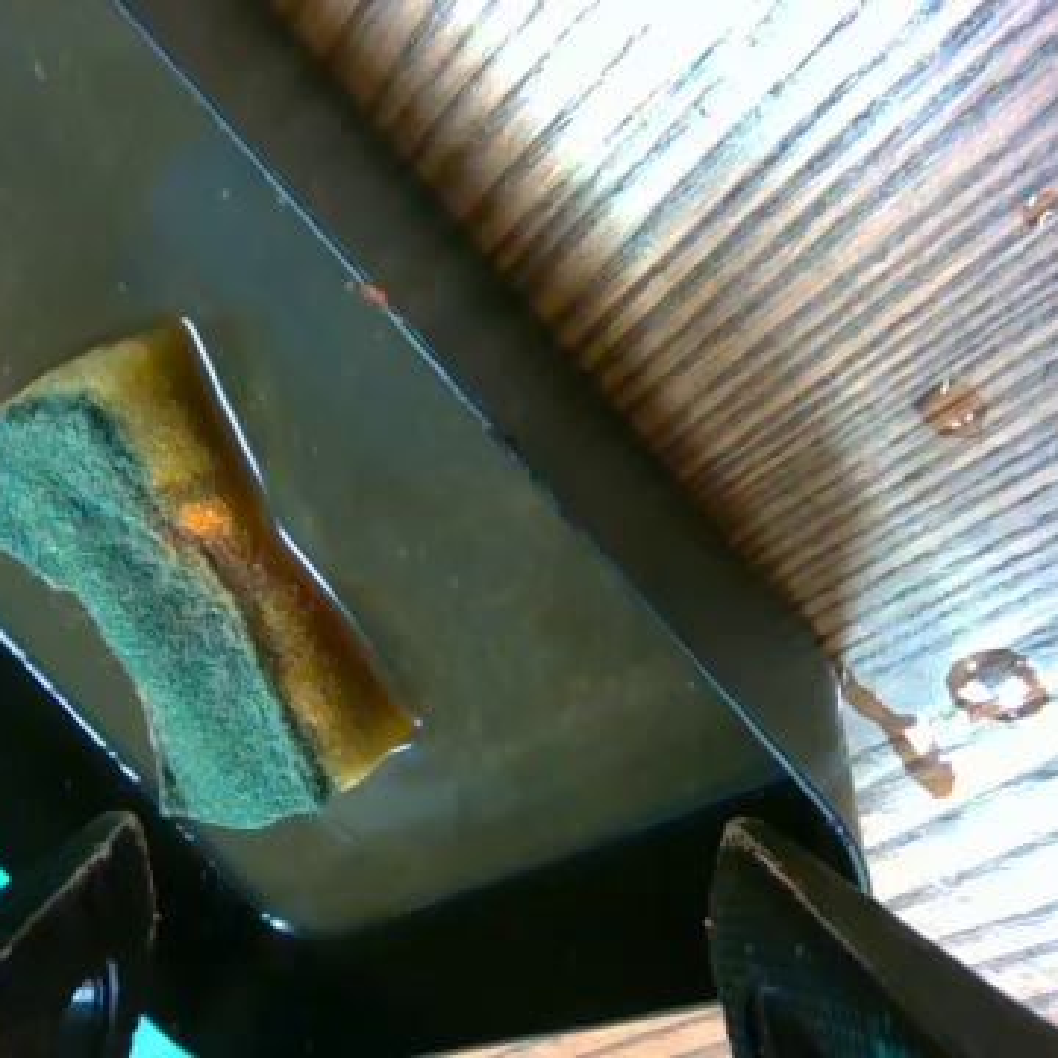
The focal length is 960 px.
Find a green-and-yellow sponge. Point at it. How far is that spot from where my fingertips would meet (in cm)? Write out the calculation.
Where the fingertips would meet: at (424, 875), depth ≈ 9.5 cm
Green-and-yellow sponge: at (186, 559), depth ≈ 16.6 cm
Ahead = object depth − fingertip depth = 16.6 − 9.5 = 7.1 cm
Right of the fingertips ≈ -4.2 cm
Down from the fingertips ≈ -2.9 cm
Distance = √(ahead² + right² + down²) = √(7.1² + (-4.2)² + (-2.9)²) = 8.7 cm
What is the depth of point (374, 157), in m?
0.14
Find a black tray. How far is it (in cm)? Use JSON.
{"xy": [642, 545], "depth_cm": 12.7}
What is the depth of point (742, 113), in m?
0.12
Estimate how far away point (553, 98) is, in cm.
13.0
